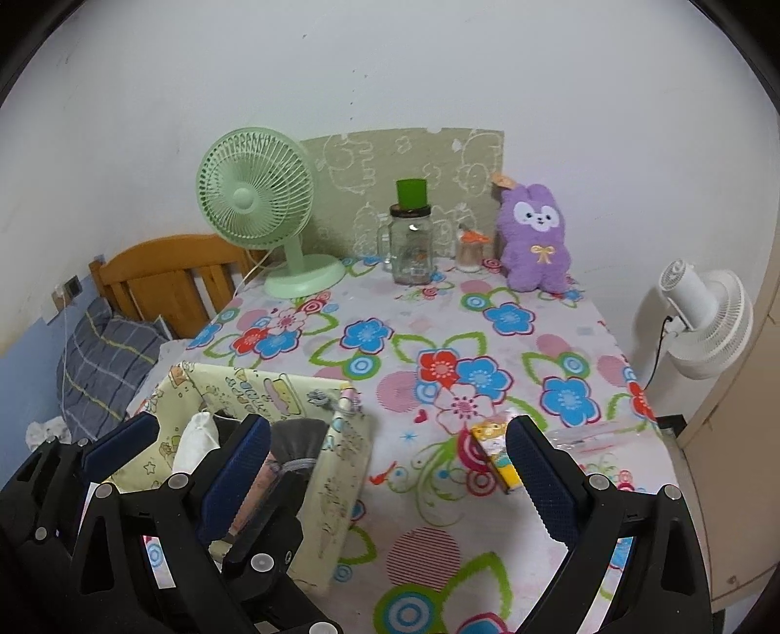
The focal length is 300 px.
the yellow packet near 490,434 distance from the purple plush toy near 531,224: 39.4 cm
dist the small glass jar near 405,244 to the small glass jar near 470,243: 12.8 cm
